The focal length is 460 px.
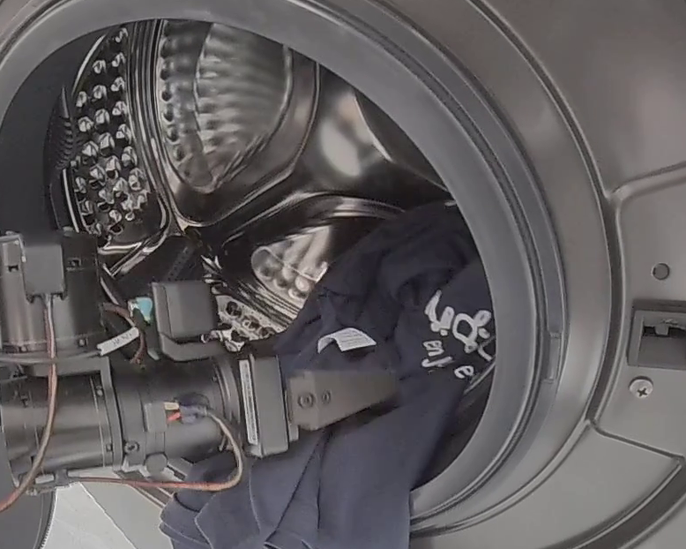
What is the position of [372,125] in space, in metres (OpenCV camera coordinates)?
(0.029, -0.128, 0.419)

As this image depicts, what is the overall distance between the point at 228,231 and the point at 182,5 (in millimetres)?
426

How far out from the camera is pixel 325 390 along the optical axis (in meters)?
0.221

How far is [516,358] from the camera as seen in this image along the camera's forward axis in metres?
0.168

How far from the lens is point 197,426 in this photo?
0.643ft

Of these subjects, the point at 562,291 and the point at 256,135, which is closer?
the point at 562,291

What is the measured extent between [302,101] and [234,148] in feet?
0.327

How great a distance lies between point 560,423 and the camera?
173 mm

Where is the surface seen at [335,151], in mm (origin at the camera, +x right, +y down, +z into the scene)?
(-4, -112, 442)

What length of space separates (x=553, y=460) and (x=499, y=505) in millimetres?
43

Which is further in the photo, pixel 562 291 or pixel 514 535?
pixel 514 535

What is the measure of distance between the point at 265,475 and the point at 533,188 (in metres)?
0.174

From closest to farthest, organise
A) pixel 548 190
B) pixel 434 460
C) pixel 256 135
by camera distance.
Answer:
pixel 548 190 → pixel 434 460 → pixel 256 135

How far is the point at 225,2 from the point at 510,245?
110 millimetres

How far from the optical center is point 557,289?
0.150 m

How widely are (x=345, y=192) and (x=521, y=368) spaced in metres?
0.320

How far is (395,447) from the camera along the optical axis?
0.782 feet

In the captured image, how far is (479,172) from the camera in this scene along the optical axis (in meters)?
0.142

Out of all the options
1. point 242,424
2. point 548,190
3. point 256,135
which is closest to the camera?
point 548,190

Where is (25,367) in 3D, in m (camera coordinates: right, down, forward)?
(-0.134, 0.035, 0.162)

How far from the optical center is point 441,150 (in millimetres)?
142

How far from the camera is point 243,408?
0.204 meters

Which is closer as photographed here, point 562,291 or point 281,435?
point 562,291
